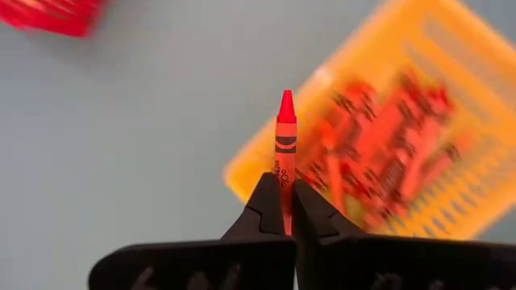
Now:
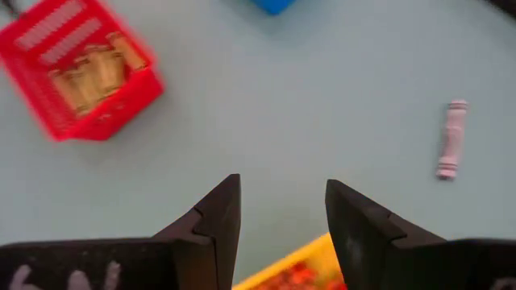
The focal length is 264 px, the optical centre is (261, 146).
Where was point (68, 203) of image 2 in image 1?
[94, 121]
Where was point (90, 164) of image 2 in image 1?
[98, 76]
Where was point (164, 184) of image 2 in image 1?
[180, 65]
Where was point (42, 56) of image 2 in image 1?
out of view
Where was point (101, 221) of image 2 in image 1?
[133, 125]
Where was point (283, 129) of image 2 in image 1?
out of view
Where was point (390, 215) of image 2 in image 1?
on the gripper
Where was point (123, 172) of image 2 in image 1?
[134, 71]
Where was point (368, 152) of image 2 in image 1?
out of view
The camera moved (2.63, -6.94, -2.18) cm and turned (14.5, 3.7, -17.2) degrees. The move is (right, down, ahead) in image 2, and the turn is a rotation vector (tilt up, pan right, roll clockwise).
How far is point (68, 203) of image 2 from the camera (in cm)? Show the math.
Match in image 1: (94, 121)
Lens distortion: small
Corrected for the turn = (94, 121) rotated by (-14.5, -3.7, 17.2) degrees = (78, 135)
Disparity in y = 135 - 203 = -68 px
Pixels from centre = 135 - 146 = -11 px
Depth = (focal length · move down - pixels from centre · move ahead) / disparity = (264 · (-6.94) - (-11) · (-2.18)) / (-68) = (-1832.16 - 23.98) / (-68) = -1856.14 / (-68) = 27.3 cm
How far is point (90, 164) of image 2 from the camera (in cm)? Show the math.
Match in image 1: (98, 76)
Lens distortion: small
Corrected for the turn = (98, 76) rotated by (-14.5, -3.7, 17.2) degrees = (102, 96)
Disparity in y = 96 - 164 = -68 px
Pixels from centre = 96 - 146 = -50 px
Depth = (focal length · move down - pixels from centre · move ahead) / disparity = (264 · (-6.94) - (-50) · (-2.18)) / (-68) = (-1832.16 - 109) / (-68) = -1941.16 / (-68) = 28.5 cm
